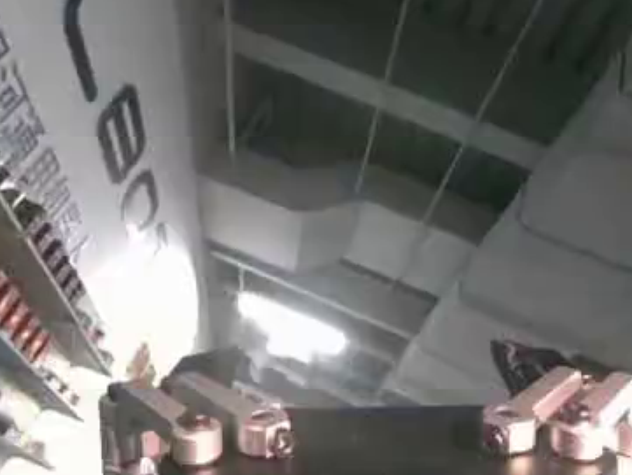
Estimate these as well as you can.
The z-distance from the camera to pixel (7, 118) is 258 cm.
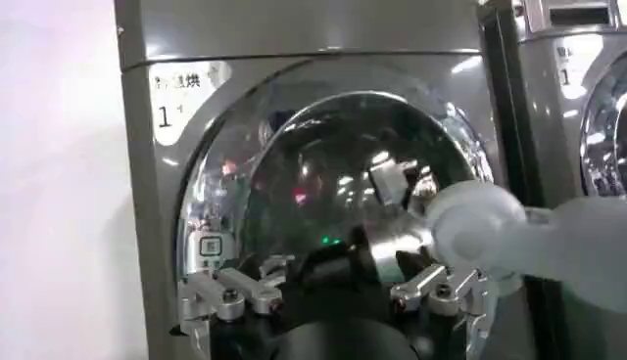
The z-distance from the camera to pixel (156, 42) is 53 cm.
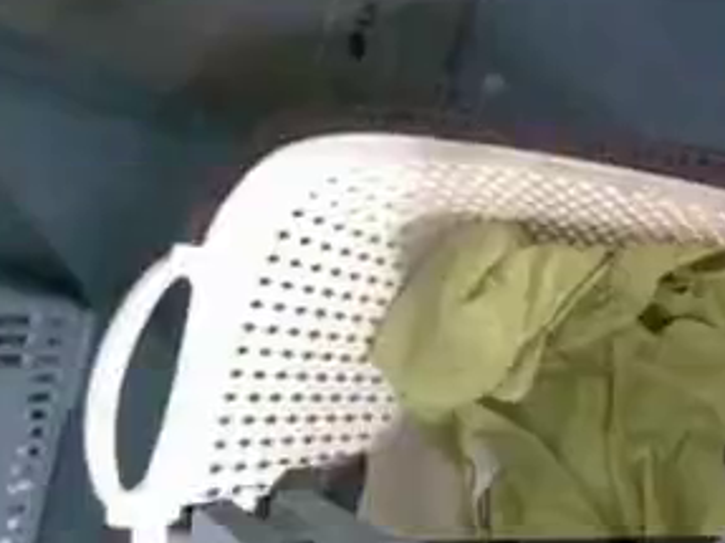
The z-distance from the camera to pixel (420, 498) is 54 cm.
